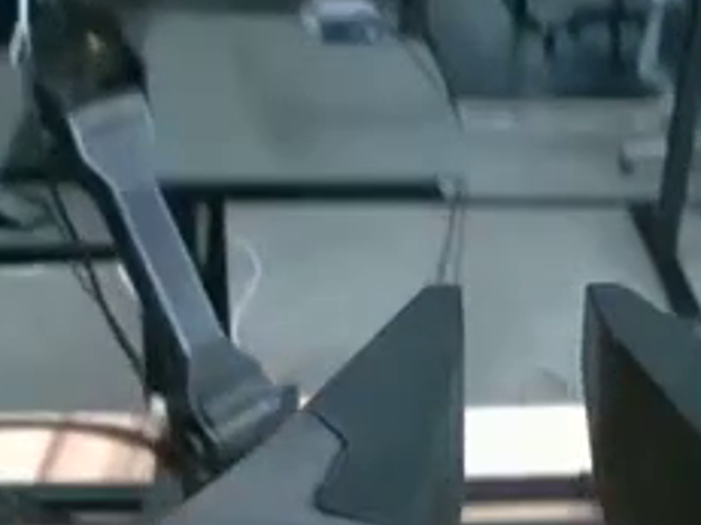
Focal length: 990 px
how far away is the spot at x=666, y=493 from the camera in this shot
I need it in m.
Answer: 0.08
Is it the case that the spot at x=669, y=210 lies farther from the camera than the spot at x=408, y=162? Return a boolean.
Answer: True
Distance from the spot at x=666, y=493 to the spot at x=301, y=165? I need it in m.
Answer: 1.14
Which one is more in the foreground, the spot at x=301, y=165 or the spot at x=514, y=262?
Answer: spot at x=301, y=165
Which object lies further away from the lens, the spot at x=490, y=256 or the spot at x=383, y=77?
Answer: spot at x=490, y=256
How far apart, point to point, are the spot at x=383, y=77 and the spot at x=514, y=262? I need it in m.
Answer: 1.61
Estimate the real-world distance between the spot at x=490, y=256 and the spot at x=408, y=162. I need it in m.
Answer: 1.84
